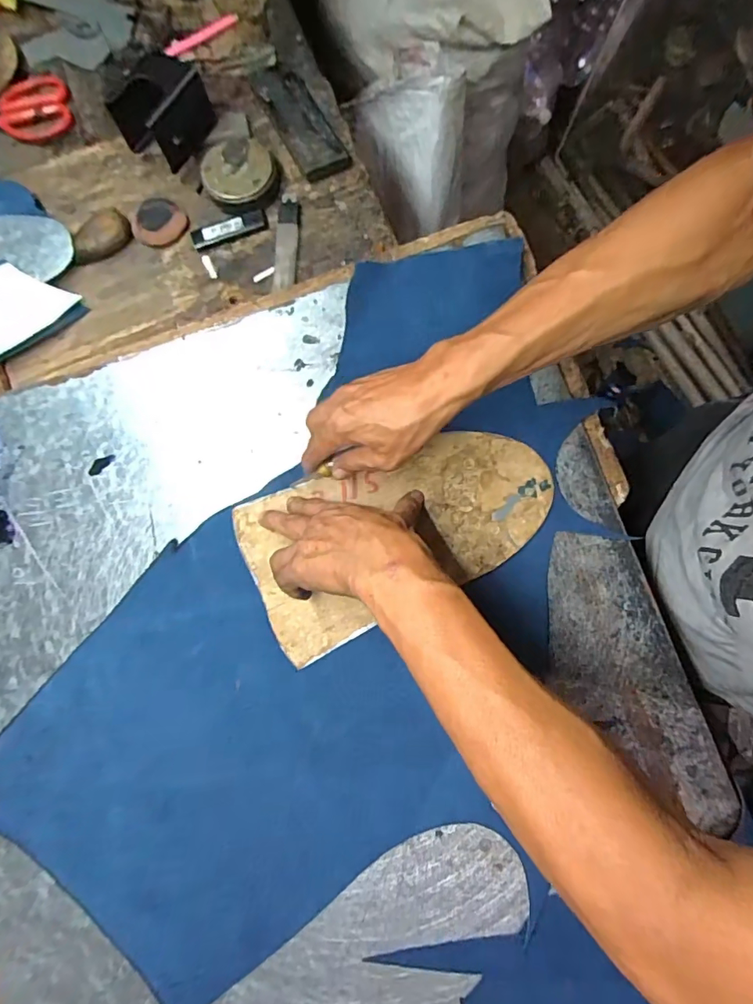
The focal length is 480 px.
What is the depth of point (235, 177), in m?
0.50
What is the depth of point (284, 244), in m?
0.51
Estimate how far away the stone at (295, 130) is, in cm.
53.7
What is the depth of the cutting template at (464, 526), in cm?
44.3
